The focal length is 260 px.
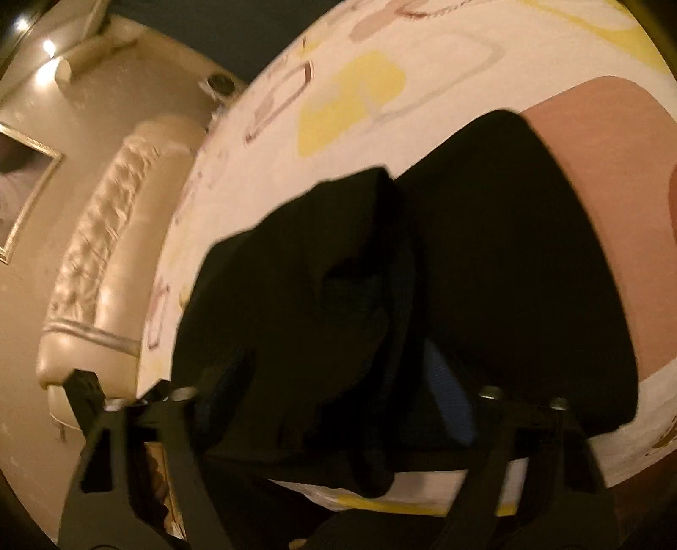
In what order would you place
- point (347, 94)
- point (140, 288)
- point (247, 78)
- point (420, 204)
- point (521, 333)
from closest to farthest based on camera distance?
point (521, 333) → point (420, 204) → point (347, 94) → point (140, 288) → point (247, 78)

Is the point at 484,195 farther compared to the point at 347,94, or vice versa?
the point at 347,94

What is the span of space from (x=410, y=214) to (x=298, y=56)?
891mm

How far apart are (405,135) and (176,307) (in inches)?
24.88

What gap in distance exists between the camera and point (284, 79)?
2.044ft

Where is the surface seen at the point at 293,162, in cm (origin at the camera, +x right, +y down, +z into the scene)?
(-6.1, -15.2, 32.8)

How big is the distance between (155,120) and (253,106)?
124.4 centimetres

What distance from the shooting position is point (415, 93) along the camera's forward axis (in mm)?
206

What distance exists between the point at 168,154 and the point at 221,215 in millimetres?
1333

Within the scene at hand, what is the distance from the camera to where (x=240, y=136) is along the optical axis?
66.4 centimetres

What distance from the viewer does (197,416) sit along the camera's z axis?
0.066 m

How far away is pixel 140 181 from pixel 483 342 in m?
1.701

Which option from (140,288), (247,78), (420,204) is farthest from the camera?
(247,78)

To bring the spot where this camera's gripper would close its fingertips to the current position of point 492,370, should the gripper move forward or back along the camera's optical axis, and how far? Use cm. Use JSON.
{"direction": "back", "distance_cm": 3.1}

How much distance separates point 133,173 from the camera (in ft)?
3.673

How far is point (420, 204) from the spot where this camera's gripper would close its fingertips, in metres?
0.097

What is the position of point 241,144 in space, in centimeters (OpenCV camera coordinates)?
(-26.9, -35.7, 62.0)

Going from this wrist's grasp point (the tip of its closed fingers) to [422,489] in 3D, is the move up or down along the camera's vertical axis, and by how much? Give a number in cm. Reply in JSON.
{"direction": "down", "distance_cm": 8.5}

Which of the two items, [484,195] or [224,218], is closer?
[484,195]

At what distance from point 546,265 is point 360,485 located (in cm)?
14.5

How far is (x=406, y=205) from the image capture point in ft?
0.519

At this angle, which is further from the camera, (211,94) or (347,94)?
(211,94)

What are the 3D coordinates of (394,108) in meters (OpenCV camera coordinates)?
(0.056, -0.167, 0.220)

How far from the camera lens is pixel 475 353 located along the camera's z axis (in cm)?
10.6

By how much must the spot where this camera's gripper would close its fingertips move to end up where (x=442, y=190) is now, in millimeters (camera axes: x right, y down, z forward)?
(62, -88, 17)

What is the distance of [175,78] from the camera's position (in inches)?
69.45

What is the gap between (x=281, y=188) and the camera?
12.89 inches
